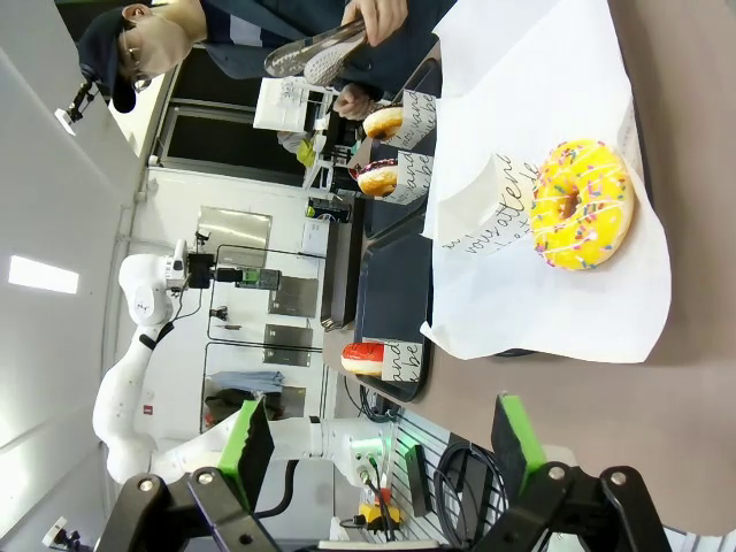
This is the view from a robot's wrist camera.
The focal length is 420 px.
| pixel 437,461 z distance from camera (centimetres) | 69.5 |
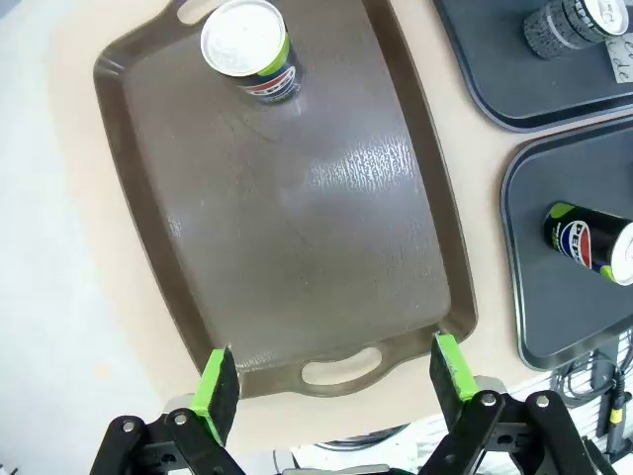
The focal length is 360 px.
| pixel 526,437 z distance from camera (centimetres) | 8.2 |
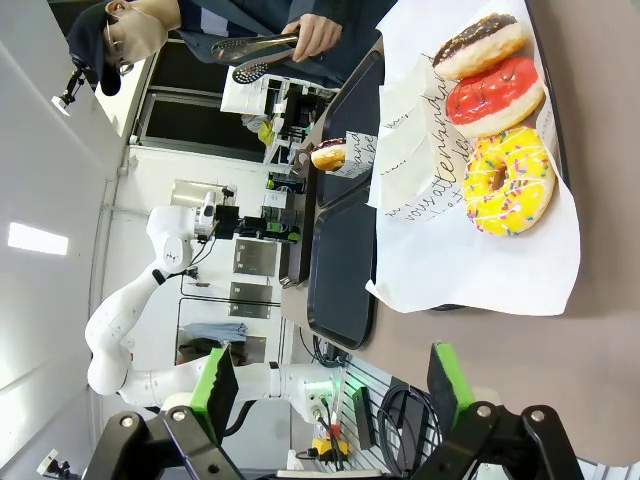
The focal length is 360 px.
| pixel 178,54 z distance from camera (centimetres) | 267.1 |
